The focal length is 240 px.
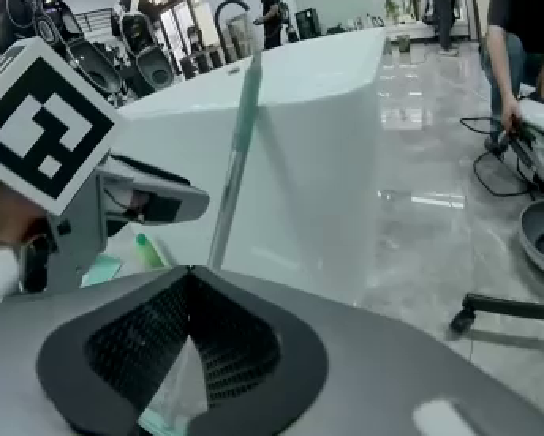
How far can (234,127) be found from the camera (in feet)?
0.90

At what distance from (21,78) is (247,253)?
396 millimetres

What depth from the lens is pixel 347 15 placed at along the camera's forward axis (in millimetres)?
3742

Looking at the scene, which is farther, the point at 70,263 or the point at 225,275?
the point at 70,263

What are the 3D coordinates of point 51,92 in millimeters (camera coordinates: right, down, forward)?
(-99, -54, 67)

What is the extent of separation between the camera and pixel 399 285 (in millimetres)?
646

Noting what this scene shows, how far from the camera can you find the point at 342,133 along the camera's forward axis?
251 millimetres

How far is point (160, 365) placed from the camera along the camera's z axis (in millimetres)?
91

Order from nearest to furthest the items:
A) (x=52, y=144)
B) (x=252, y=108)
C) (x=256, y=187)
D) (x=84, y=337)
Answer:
(x=84, y=337) → (x=52, y=144) → (x=252, y=108) → (x=256, y=187)

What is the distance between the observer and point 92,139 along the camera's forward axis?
9.3cm

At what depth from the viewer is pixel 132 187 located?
13.8 cm

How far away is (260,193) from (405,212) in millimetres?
700

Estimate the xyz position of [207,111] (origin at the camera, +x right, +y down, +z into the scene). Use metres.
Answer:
(-0.078, -0.137, 0.279)

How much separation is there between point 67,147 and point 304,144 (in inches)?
8.87

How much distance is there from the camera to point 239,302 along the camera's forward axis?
0.272ft

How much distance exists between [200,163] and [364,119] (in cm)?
23.6

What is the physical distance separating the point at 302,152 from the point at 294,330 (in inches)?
8.64

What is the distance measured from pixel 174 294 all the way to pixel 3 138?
105mm

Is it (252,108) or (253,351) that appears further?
(252,108)

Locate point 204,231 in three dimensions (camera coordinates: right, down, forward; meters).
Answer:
(-0.131, 0.030, 0.469)

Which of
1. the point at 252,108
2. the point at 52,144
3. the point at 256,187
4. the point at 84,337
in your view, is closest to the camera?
the point at 84,337

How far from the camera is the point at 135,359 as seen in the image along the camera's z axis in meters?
0.07

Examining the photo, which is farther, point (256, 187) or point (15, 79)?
point (256, 187)
